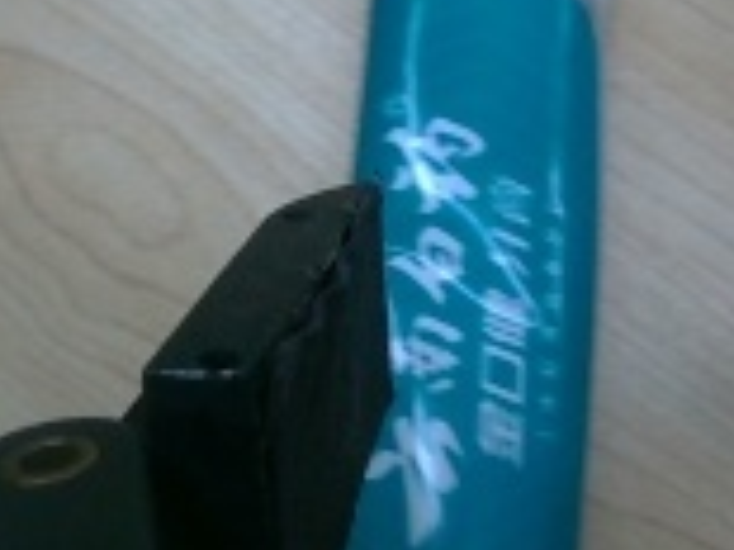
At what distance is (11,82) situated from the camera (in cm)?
16.9

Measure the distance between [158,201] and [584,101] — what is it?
0.214 feet

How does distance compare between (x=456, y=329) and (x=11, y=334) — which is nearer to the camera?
(x=456, y=329)

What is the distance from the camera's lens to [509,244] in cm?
13.9

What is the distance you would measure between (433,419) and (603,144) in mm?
52

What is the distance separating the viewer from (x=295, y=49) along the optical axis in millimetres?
165

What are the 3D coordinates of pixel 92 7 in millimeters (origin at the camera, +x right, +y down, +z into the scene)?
(-42, -42, 170)

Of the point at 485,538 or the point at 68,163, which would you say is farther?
the point at 68,163

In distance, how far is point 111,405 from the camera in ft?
0.515

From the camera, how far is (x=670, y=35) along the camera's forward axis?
0.517 ft

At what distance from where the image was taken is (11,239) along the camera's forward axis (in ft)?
0.538

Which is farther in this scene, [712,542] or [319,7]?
[319,7]

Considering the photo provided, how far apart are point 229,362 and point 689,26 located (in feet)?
0.376

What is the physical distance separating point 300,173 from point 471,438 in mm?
50

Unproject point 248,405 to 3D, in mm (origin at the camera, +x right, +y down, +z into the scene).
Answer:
(-7, 8, 69)

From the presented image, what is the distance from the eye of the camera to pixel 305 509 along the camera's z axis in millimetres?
77

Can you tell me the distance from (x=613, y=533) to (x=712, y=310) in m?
0.035

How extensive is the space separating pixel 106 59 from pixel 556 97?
7.1cm

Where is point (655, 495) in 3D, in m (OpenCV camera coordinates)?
(0.041, 0.032, 0.145)

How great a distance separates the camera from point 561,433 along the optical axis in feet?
0.447

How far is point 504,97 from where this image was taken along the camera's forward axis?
141mm
